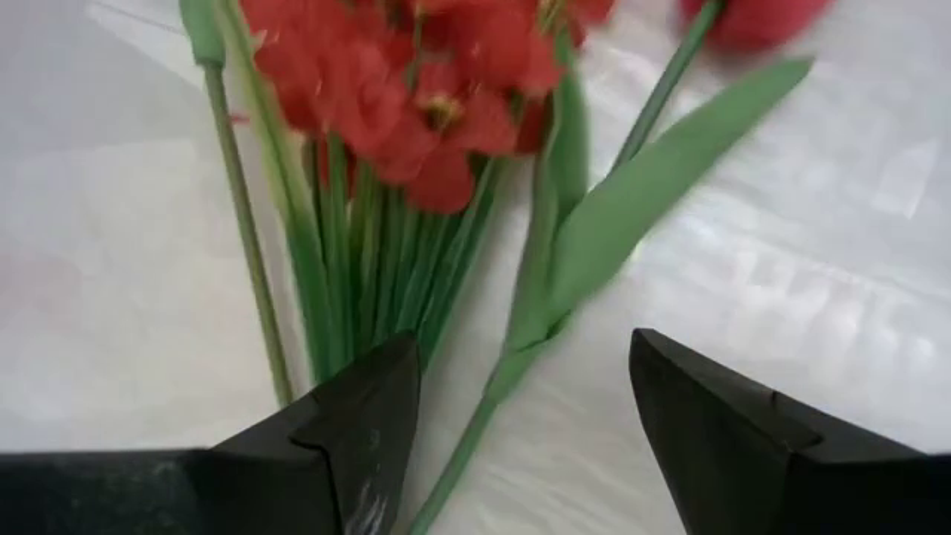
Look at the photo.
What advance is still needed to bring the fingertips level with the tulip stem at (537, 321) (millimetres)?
21
